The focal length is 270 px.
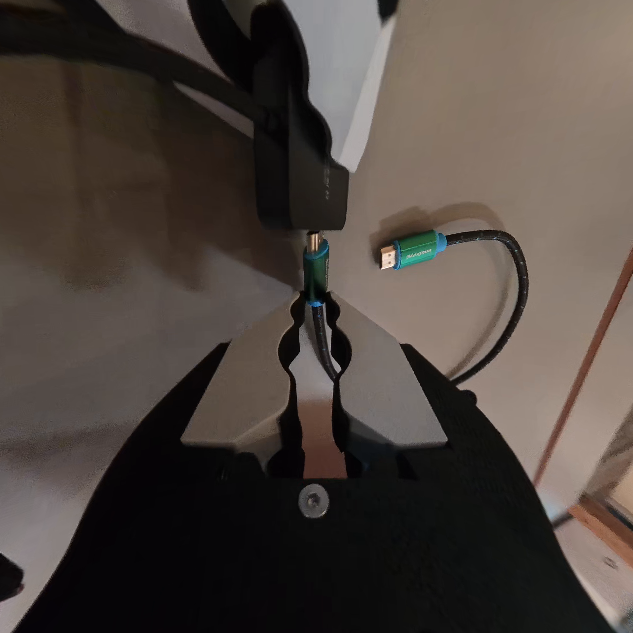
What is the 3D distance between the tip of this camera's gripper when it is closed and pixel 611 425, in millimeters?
569

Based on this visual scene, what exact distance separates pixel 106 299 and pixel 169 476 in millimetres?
108

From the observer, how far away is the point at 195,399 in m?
0.075

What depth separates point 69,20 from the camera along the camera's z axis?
0.038 meters

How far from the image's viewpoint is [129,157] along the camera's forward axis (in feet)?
0.361

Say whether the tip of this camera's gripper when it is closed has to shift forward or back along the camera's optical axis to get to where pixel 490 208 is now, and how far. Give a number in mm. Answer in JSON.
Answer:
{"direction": "forward", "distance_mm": 26}

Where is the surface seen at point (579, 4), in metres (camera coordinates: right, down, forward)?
(0.140, -0.167, 0.142)

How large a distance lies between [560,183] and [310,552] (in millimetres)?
263

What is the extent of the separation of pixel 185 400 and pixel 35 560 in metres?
0.225

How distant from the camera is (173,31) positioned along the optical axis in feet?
0.216

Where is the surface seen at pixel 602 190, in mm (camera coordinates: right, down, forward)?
(221, -97, 205)

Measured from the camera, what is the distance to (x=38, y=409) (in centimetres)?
13.9

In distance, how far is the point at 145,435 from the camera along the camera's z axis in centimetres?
6.6

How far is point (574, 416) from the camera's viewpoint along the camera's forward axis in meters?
0.362

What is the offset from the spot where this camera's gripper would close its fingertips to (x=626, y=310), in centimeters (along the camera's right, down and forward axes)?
(34.0, 0.6, 13.7)

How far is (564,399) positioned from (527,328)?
16.8 centimetres

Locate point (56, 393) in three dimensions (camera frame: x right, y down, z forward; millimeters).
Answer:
(-135, 40, 139)

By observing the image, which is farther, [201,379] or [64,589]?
[201,379]

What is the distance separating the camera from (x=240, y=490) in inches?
2.04

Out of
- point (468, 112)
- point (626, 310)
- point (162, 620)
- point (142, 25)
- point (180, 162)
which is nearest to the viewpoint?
point (162, 620)

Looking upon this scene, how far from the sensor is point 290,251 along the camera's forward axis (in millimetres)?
148

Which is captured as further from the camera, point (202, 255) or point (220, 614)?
point (202, 255)

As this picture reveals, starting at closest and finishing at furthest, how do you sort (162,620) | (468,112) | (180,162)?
(162,620)
(180,162)
(468,112)

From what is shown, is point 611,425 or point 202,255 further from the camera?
point 611,425

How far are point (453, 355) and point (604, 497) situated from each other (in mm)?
5286

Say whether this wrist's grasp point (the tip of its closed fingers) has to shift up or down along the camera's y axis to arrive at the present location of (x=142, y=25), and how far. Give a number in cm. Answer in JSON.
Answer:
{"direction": "up", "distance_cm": 5.8}
